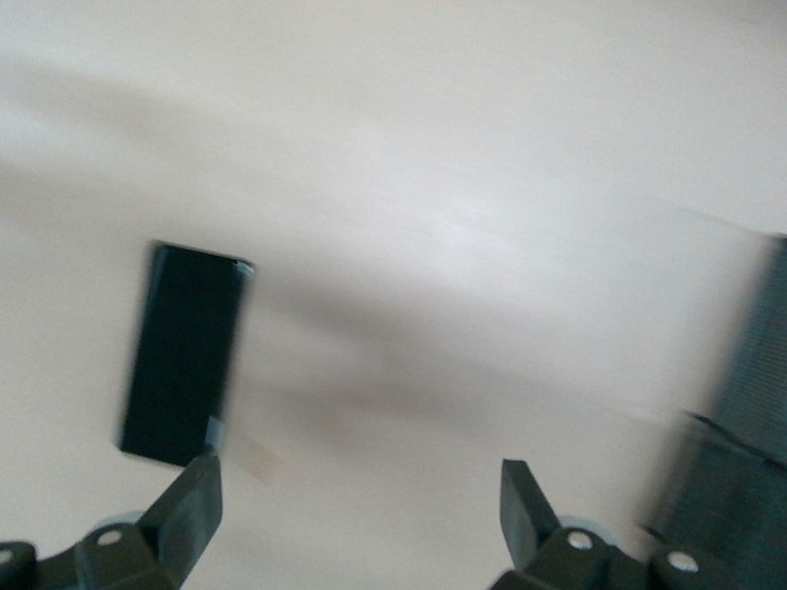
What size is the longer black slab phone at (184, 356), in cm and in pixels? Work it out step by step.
True size: about 15.6 cm
Edge pixels: (164, 461), (204, 252)
Apparent size = sqrt((204 - 164)^2 + (461 - 252)^2) = 213 px
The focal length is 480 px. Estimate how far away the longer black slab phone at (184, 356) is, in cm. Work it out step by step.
Distance = focal length * true size / apparent size = 480 * 15.6 / 213 = 35.2 cm
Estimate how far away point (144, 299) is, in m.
0.337
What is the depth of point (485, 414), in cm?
33.6
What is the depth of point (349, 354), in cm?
33.7
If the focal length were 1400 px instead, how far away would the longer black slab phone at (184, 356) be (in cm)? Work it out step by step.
Distance = focal length * true size / apparent size = 1400 * 15.6 / 213 = 102.5 cm
